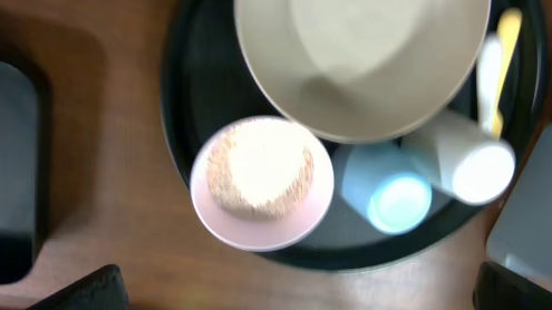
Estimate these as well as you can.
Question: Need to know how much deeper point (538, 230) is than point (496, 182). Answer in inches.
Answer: 2.7 in

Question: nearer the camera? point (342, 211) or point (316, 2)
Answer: point (316, 2)

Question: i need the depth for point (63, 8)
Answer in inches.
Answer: 11.6 in

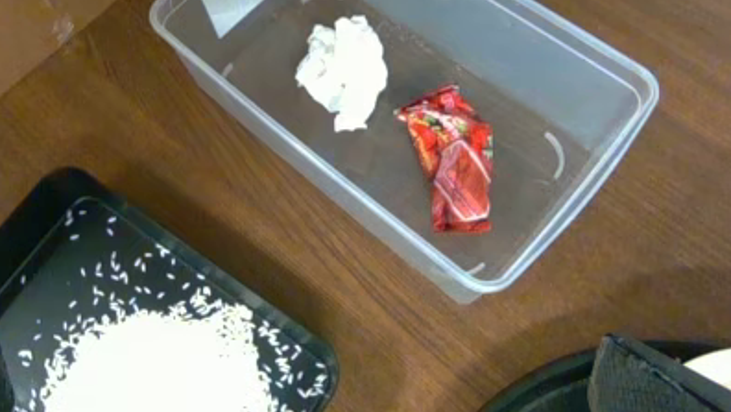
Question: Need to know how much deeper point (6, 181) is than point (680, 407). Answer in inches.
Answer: 15.7 in

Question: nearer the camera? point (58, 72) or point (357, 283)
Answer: point (357, 283)

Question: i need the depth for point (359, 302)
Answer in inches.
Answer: 17.4 in

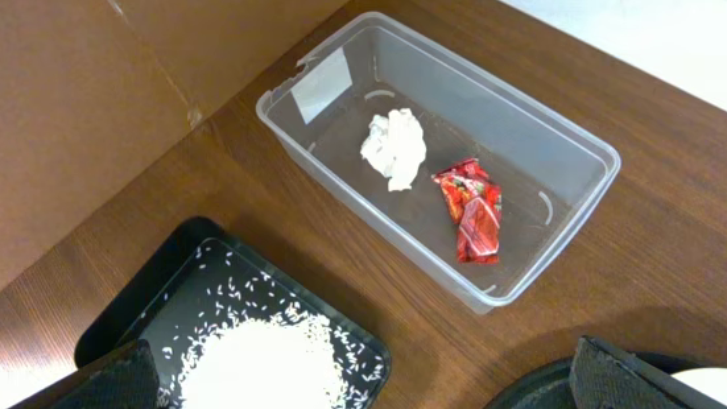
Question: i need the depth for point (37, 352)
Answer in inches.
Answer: 17.9 in

